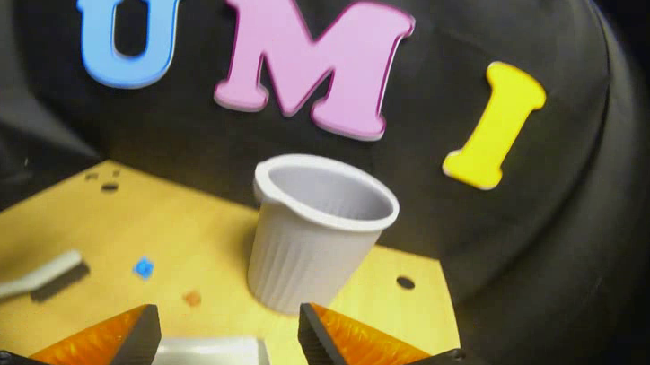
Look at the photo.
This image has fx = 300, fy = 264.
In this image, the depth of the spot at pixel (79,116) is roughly 61.0 centimetres.
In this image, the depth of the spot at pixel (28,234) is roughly 37.1 centimetres.
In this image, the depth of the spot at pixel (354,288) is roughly 58.9 centimetres.
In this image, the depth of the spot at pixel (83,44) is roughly 46.1 centimetres.
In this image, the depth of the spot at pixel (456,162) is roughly 61.8 centimetres.
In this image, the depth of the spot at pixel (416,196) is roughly 67.2 centimetres.
